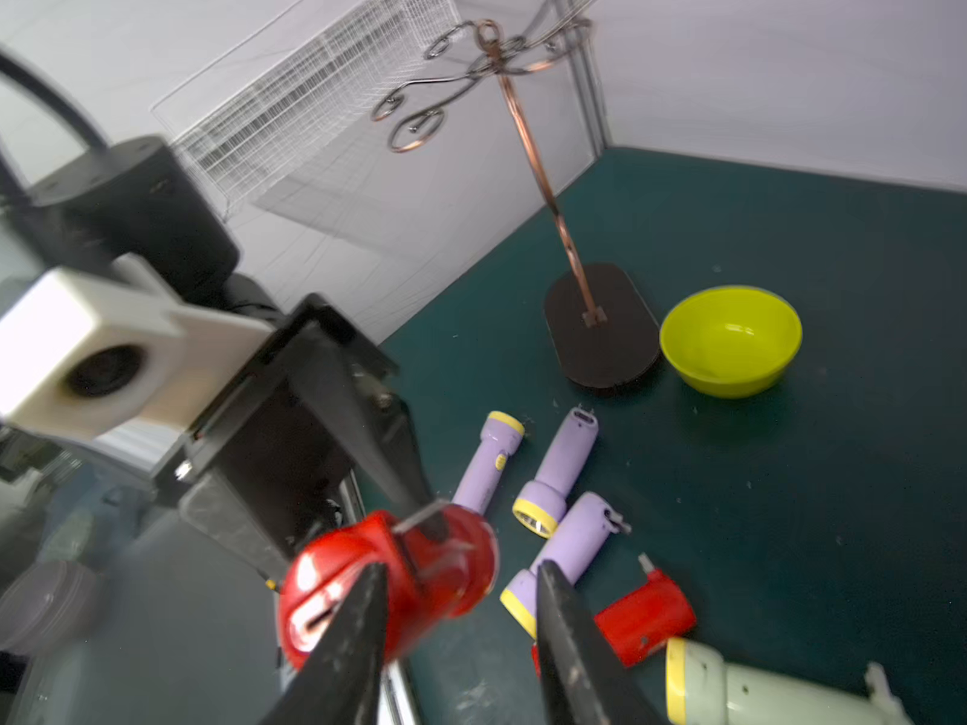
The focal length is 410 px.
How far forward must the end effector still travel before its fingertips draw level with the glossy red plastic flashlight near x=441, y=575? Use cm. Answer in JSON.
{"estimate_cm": 1.4}
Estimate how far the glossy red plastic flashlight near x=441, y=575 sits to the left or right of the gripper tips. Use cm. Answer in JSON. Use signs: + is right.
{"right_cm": -0.4}
